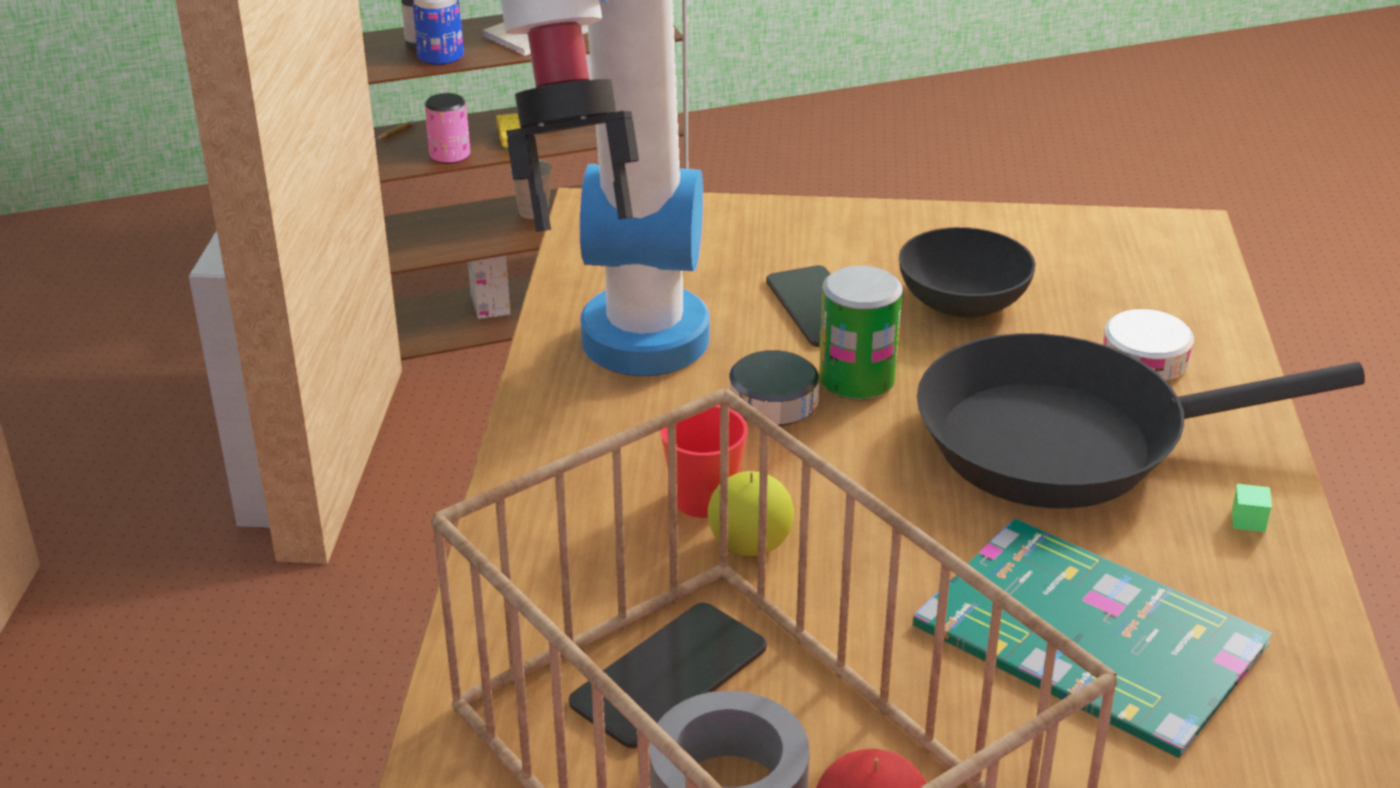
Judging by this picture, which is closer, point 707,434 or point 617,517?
point 617,517

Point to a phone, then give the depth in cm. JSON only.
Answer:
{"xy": [674, 667], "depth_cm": 138.3}

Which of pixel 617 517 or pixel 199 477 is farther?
pixel 199 477

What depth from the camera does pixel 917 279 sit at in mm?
1852

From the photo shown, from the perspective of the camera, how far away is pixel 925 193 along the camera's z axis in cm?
395.6

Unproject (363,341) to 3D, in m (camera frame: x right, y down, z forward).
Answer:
(-0.583, -0.091, 3.077)

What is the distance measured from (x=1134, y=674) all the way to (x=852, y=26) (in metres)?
3.153

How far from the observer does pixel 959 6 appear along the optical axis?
172.85 inches

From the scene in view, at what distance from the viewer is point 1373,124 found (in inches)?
166.75

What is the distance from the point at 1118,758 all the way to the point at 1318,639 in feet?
0.738

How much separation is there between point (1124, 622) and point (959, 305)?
0.451m

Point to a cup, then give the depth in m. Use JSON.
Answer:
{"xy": [704, 466], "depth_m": 1.505}

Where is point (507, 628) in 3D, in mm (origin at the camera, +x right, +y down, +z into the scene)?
(-146, 178, 1349)

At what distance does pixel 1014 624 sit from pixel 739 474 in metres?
0.259

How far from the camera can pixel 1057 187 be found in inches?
156.61

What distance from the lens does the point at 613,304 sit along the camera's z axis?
172.8 centimetres

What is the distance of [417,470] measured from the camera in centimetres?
311.9

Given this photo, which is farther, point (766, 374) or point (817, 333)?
point (817, 333)

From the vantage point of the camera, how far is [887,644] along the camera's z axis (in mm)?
1311
